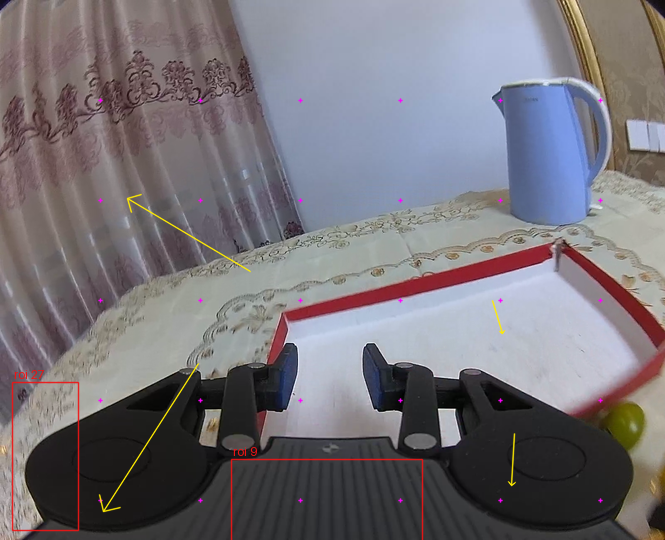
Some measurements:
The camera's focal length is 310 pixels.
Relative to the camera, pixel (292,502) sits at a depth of 4.2 centimetres.
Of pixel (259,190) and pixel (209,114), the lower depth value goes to pixel (209,114).
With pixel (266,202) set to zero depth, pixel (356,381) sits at -107.3 centimetres.
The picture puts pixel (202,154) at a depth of 101.0 centimetres.
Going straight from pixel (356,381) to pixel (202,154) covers 105.1 centimetres.
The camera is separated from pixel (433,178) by 109.6 centimetres.
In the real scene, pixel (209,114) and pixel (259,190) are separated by 39.9 centimetres, point to point.
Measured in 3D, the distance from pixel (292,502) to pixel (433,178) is 119.9 centimetres.
